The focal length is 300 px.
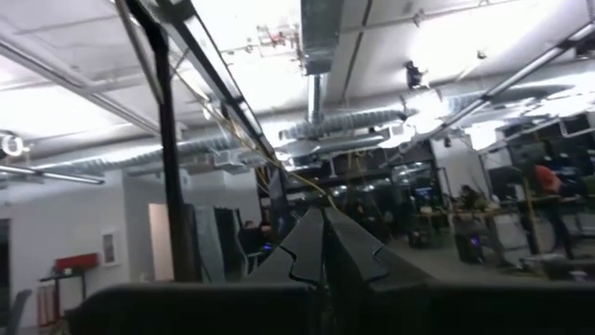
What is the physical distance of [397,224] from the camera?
18.413 ft

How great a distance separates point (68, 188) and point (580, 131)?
8981 mm

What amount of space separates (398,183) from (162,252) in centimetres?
459.3

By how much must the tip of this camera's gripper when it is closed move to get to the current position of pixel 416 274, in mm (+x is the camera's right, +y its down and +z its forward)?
(14, 3, -48)

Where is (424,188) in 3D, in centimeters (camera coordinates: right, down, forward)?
(243.3, 36.3, 563.8)

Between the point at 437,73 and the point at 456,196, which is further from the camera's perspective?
the point at 456,196

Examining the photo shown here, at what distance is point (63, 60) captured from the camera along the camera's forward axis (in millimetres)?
2857

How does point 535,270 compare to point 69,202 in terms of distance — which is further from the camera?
point 69,202

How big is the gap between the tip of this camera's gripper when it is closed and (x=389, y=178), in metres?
5.893

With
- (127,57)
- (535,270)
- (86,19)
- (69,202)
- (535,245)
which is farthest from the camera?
(69,202)

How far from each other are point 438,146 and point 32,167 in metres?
6.814

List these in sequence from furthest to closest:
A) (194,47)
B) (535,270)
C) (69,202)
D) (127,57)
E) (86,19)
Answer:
(69,202), (535,270), (127,57), (86,19), (194,47)

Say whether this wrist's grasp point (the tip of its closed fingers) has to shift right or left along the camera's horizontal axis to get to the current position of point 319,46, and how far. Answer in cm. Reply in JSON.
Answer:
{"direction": "right", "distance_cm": 21.2}

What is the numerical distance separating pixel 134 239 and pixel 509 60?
21.253 feet

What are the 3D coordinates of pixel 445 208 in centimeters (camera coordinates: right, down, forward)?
(279.1, 73.5, 554.0)

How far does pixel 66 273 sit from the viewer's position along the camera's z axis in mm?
5021

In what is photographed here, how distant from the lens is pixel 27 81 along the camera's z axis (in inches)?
122.19

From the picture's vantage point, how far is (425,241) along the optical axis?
5.552 meters

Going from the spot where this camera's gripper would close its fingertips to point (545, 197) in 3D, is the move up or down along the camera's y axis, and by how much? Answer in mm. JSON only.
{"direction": "down", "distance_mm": 347}

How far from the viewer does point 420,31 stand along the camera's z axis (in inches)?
127.80

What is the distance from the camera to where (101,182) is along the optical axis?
536.0cm

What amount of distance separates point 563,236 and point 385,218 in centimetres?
252.6

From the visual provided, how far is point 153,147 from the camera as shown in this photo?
15.695ft

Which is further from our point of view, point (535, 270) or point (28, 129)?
point (28, 129)

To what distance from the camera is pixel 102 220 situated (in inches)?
205.66

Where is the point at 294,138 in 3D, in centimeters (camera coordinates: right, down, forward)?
(-1.2, -53.4, 521.2)

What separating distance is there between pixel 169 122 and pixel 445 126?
546.5 cm
